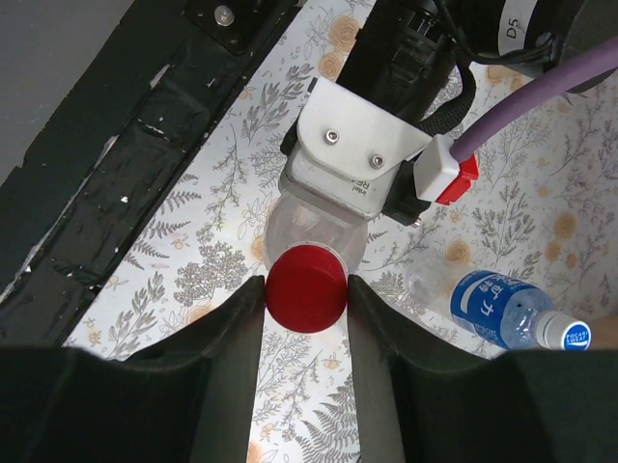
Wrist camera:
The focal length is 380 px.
| estimated depth of the small round red plastic cap | 14cm |
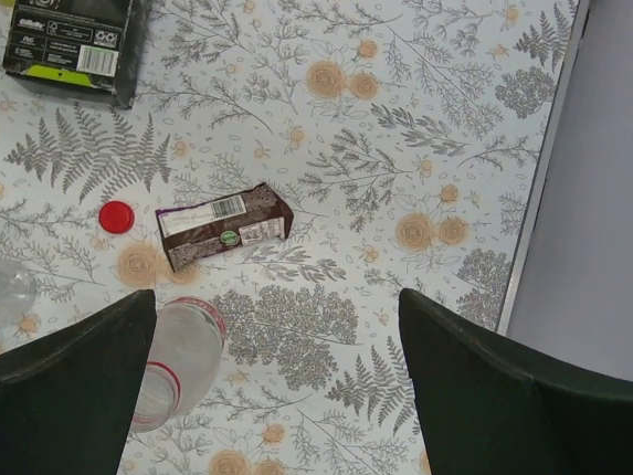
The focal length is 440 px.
| estimated depth of the red cap | 41cm |
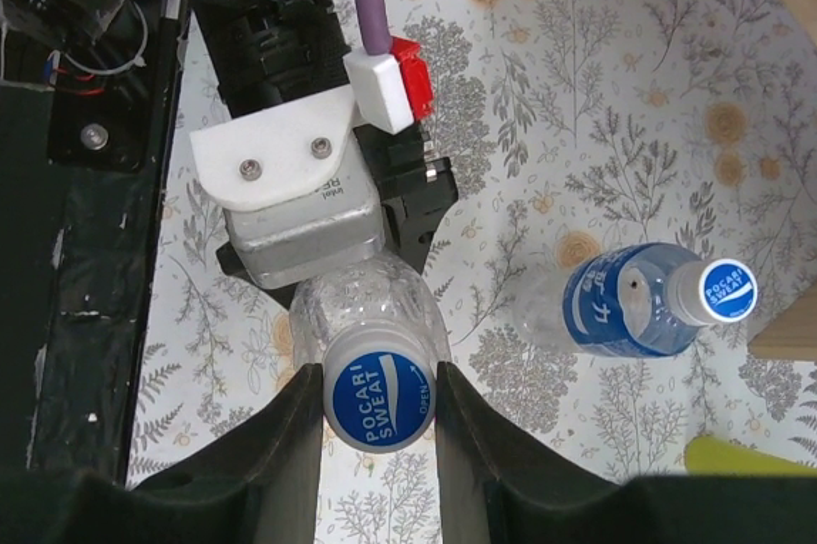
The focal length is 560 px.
| estimated depth of the blue-labelled bottle at 639,301 | 29cm |
